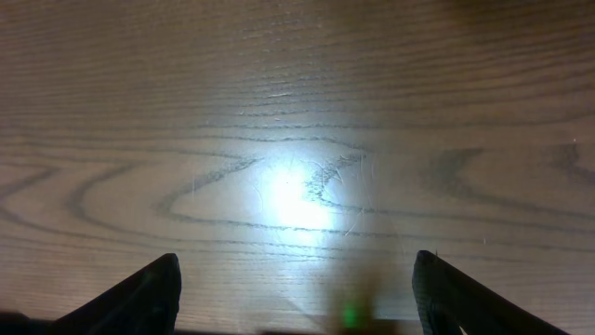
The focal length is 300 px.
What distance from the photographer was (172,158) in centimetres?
25.0

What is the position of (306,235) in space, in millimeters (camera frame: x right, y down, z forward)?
(10, 59, 257)

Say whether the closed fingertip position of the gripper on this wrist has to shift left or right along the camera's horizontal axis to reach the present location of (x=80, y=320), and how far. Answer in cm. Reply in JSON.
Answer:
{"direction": "left", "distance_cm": 4.2}

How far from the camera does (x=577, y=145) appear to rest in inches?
7.63

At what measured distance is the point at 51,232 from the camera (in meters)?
0.309

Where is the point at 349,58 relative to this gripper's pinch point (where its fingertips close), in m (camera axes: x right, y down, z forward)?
(0.036, -0.106, 0.102)

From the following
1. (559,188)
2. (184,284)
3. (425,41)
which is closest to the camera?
(425,41)

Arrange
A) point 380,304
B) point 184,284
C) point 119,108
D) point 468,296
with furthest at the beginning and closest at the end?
point 184,284
point 380,304
point 119,108
point 468,296

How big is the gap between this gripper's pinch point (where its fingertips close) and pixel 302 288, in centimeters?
20.1

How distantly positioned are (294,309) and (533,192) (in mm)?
223

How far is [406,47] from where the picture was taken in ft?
0.620

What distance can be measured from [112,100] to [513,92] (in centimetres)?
28.8

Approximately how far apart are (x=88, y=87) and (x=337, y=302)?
281 mm

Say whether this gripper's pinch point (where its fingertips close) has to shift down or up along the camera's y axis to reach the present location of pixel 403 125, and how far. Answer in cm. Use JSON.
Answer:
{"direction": "up", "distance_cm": 6.3}

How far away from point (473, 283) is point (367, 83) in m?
0.153

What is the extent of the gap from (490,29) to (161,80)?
22.2 centimetres

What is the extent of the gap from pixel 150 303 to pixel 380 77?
180 mm

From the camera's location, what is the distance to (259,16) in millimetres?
197

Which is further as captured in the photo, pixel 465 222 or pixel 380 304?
pixel 380 304

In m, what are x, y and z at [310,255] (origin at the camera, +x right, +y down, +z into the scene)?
(0.013, 0.078, 0.264)

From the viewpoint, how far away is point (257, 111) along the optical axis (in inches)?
8.73

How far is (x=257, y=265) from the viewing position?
0.279 meters

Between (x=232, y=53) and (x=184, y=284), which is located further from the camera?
(x=184, y=284)

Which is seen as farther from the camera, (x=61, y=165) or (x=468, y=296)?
(x=61, y=165)

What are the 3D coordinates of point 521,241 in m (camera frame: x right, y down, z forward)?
(0.171, 0.057, 0.226)

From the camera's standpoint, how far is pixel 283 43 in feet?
0.658

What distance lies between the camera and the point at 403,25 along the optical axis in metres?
0.185
